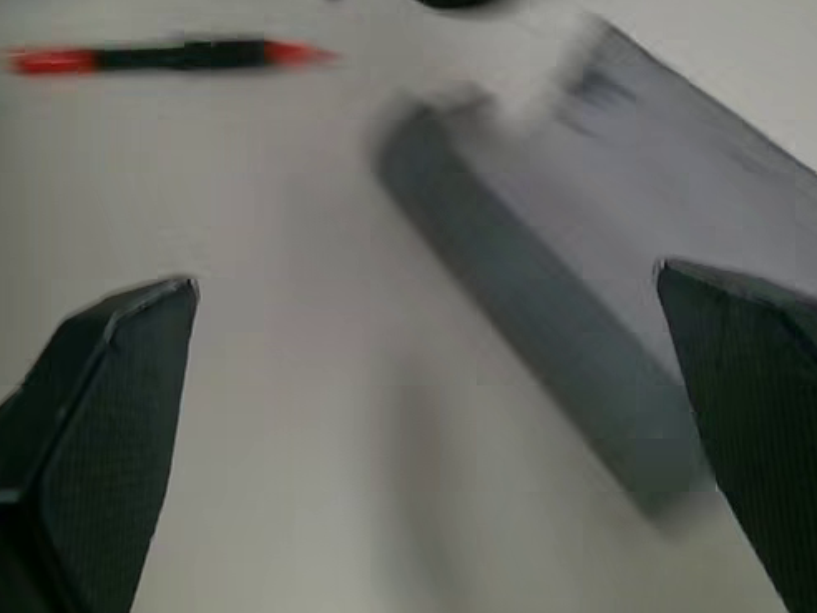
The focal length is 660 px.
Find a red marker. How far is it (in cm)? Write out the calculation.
Pixel: (210, 53)
Edge pixels: (7, 62), (324, 51)
Size in the image = sqrt((324 - 7)^2 + (62 - 51)^2) = 317 px
Actual size ≈ 13.8 cm
Depth = focal length * actual size / size in the image = 660 * 13.8 / 317 = 28.7 cm
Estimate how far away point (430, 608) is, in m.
0.15
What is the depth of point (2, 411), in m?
0.06
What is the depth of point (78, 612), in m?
0.06
